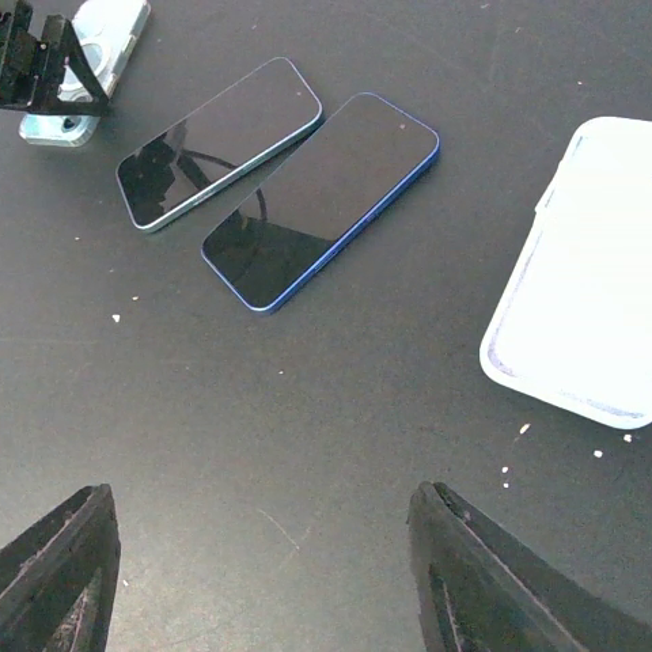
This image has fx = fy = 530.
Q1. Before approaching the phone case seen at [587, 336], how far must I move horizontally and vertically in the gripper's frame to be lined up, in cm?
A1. right by 15.2 centimetres and down by 3.9 centimetres

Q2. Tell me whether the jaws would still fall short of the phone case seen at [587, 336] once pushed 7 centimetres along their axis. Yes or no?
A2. yes

